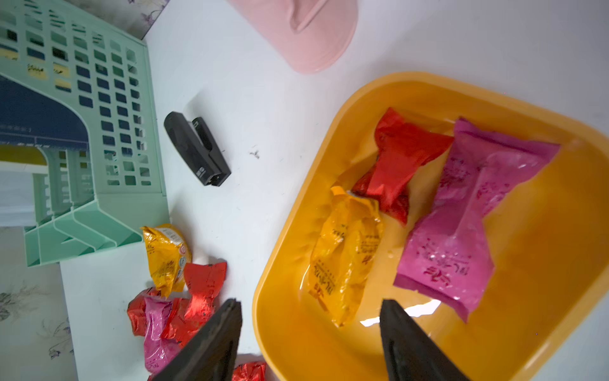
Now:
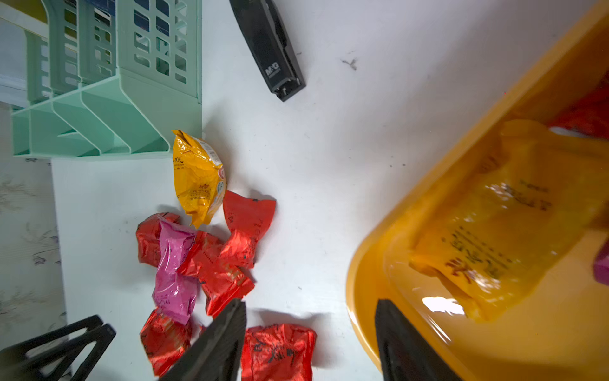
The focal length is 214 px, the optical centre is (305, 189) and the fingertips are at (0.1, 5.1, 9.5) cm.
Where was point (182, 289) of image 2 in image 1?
[167, 352]
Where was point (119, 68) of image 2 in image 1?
[96, 194]
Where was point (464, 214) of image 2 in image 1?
[320, 251]
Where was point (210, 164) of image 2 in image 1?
[172, 245]
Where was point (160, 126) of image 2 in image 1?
[133, 225]
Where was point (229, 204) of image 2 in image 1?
[188, 274]
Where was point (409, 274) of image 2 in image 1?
[311, 300]
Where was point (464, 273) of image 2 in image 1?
[320, 293]
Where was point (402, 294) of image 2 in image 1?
[317, 317]
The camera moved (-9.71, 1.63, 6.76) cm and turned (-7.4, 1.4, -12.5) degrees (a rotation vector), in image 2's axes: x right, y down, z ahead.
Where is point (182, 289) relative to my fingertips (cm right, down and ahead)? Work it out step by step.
In image 1: (167, 352)
Lens distortion: small
Without the rotation = (167, 352) rotated by (7.4, -1.4, 12.5) degrees = (143, 283)
Disparity in x = 143 - 182 = -39 px
Pixels from centre = 143 - 305 = -162 px
Depth = (focal length × move right - pixels from centre × move ahead) / disparity = (214 × (-9.71) - (-162) × 6.76) / (-39) = (-2077.94 - (-1095.12)) / (-39) = -982.82 / (-39) = 25.2 cm
Right of the camera ≈ -14.6 cm
Down from the camera ≈ 11.0 cm
From the fingertips = (right, down, depth) - fingertips = (-14.6, 11.0, 25.2) - (0.1, 5.1, 9.5) = (-14.7, 5.9, 15.7) cm
Between the fingers? no
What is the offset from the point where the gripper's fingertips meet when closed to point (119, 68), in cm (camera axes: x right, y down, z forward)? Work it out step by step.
In image 1: (96, 194)
Lens distortion: small, but non-square pixels can throw off triangulation
Estimated depth ≈ 19.8 cm
Right of the camera ≈ -17.3 cm
Down from the camera ≈ -10.5 cm
From the fingertips = (right, down, depth) - fingertips = (-17.3, -10.5, 19.8) - (0.1, 5.1, 9.5) = (-17.4, -15.6, 10.3) cm
Between the fingers? no
